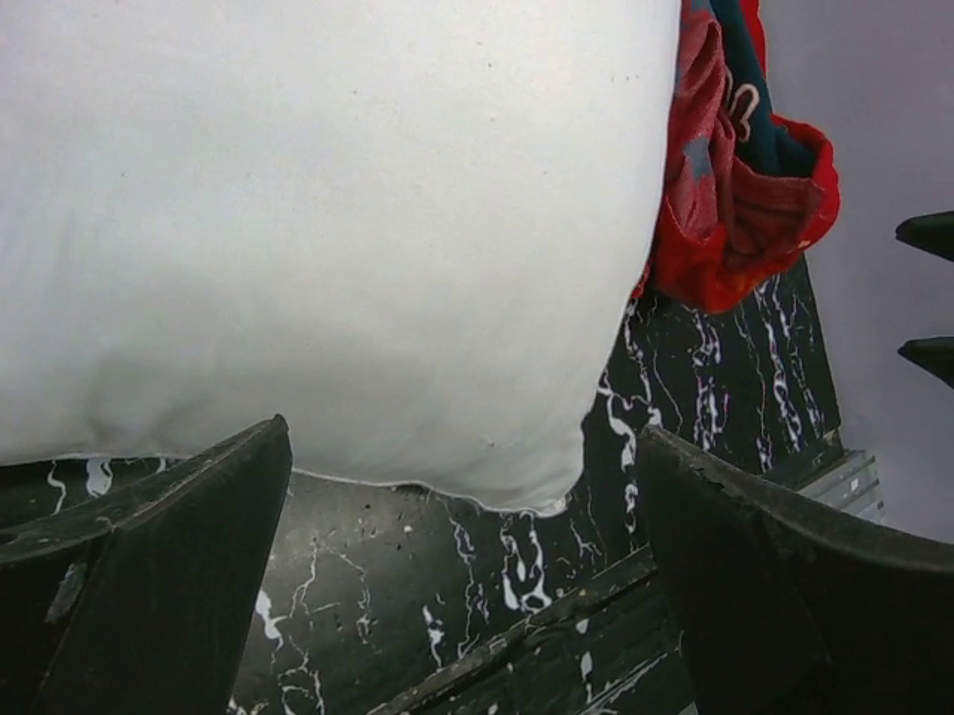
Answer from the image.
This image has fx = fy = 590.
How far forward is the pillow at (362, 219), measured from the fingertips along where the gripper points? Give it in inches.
The fingertips would come level with the pillow at (362, 219) after a forward move of 2.7in.

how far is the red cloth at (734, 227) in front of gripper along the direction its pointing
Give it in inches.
The approach depth from the fingertips to the red cloth at (734, 227) is about 11.6in.

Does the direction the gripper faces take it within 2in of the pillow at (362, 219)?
Yep.

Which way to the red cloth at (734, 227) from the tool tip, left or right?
The lateral correction needed for the red cloth at (734, 227) is to the right.

